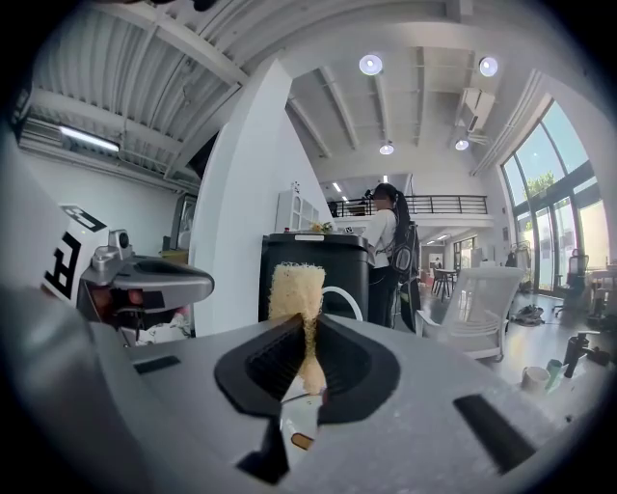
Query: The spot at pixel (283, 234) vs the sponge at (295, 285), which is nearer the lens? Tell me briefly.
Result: Should be the sponge at (295, 285).
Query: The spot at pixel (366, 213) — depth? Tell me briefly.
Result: The camera is 6.50 m from the spot at pixel (366, 213).
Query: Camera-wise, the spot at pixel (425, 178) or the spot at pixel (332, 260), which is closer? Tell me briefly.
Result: That's the spot at pixel (332, 260).
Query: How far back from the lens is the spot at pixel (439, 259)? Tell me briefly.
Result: The depth is 4.70 m.
